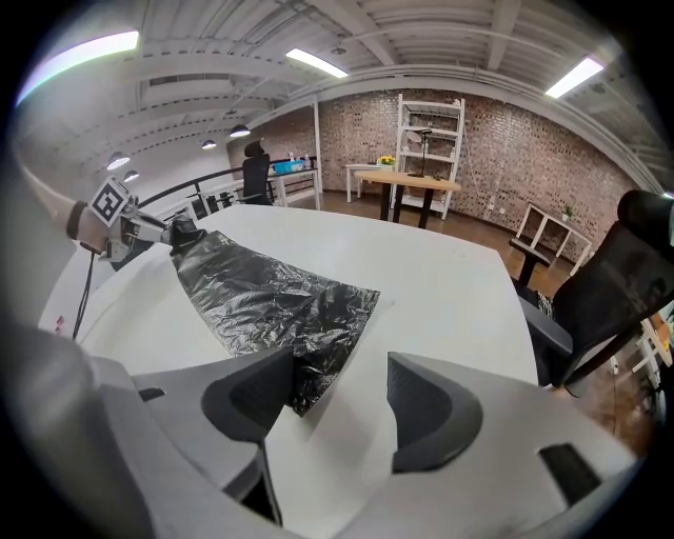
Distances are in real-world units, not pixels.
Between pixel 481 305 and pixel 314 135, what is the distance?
4736 millimetres

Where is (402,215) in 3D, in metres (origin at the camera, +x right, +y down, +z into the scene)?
(1.089, -0.986, 2.534)

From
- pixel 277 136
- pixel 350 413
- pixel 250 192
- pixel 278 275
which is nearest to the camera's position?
pixel 350 413

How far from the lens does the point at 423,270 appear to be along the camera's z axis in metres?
0.186

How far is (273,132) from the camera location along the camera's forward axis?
11.933 feet

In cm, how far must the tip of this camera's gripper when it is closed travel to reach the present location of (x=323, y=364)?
1.9

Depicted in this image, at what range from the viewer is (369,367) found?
0.350ft

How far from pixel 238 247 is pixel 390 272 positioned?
250mm

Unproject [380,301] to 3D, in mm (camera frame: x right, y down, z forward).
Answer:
(41, 29, 155)

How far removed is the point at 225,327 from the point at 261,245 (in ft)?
0.525

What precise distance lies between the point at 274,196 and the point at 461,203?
3.902 meters

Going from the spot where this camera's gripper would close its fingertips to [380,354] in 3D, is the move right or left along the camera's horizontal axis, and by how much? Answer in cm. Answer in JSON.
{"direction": "right", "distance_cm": 3.9}

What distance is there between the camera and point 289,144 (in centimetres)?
369.3

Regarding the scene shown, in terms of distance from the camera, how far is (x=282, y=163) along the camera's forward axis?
2.093 meters

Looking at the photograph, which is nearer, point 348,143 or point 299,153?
point 348,143

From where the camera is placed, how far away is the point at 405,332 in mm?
127

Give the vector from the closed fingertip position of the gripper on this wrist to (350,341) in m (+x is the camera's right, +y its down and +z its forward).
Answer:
(0.016, 0.004, 0.019)

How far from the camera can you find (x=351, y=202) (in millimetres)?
3132

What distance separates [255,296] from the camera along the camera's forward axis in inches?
6.44

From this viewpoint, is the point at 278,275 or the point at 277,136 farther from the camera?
the point at 277,136

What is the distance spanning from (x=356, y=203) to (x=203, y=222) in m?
3.018

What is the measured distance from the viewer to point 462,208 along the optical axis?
2548 millimetres

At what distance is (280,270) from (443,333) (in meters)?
0.194

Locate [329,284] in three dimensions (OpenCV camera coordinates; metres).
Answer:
(-0.012, 0.014, 0.177)

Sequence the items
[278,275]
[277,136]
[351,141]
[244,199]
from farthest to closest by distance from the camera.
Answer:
[277,136]
[351,141]
[244,199]
[278,275]

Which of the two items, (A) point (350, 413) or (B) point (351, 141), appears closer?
(A) point (350, 413)

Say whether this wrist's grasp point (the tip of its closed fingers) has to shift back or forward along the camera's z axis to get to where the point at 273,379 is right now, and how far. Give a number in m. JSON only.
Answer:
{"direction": "back", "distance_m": 0.033}
